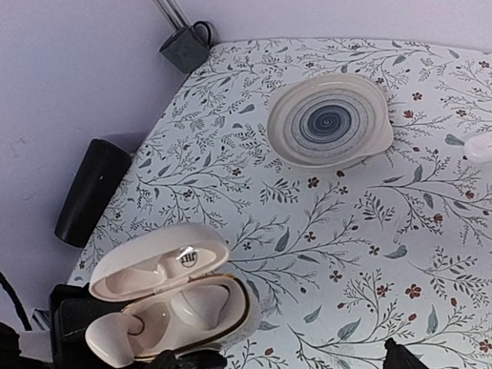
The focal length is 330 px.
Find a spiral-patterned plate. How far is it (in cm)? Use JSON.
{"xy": [328, 120], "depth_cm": 47.4}
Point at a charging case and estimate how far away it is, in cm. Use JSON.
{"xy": [172, 260], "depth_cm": 10.5}
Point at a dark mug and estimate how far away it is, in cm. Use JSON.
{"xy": [184, 49], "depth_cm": 66.5}
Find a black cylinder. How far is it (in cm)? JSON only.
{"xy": [106, 163], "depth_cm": 56.2}
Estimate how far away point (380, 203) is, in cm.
39.5
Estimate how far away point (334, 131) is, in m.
0.461
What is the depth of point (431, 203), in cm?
37.0
